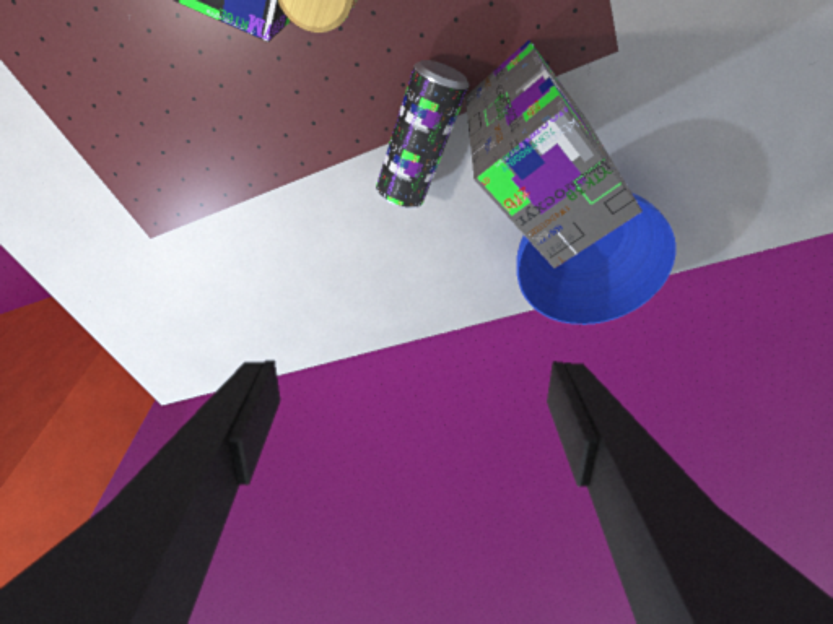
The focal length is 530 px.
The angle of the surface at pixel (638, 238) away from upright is 47 deg.
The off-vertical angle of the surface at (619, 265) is 49 deg.
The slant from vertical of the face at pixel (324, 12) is 90 deg.
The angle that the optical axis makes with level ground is 51 deg.
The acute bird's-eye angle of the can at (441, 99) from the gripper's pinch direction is 71 deg.
